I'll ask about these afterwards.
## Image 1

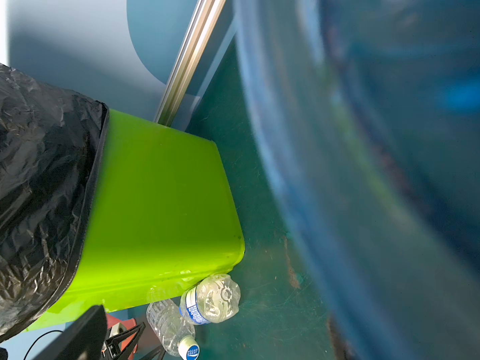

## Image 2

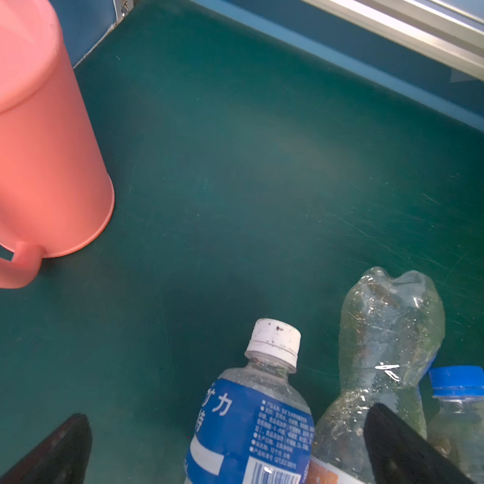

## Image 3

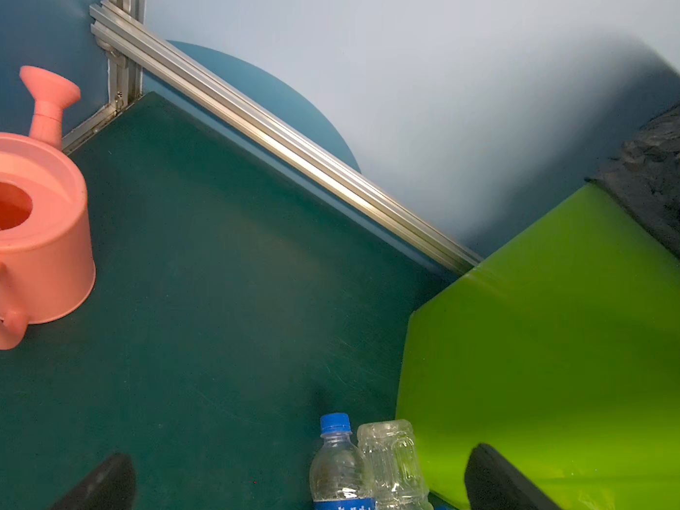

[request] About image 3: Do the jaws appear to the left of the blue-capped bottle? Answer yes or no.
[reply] Yes.
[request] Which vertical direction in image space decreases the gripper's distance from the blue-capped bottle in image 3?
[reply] down
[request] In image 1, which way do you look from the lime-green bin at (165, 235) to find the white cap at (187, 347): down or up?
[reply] down
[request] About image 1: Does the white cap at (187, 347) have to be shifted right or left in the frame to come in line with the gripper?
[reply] right
